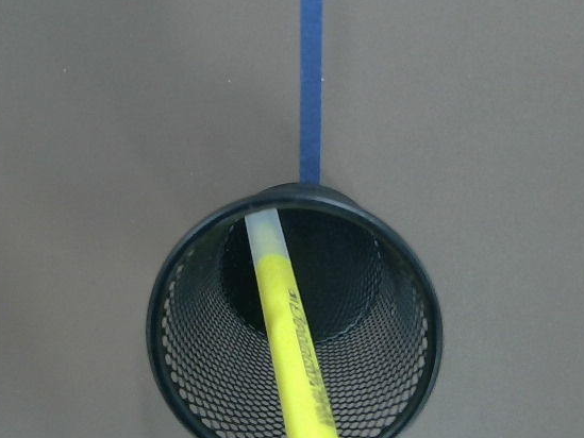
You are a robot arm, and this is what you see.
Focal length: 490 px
- range pixel [327, 383] to pixel [537, 352] (meters): 0.11
- distance camera to pixel [327, 383] (meters): 0.21
- viewer distance to pixel [140, 165] (meters): 0.24
- depth at pixel [445, 251] (meters): 0.24
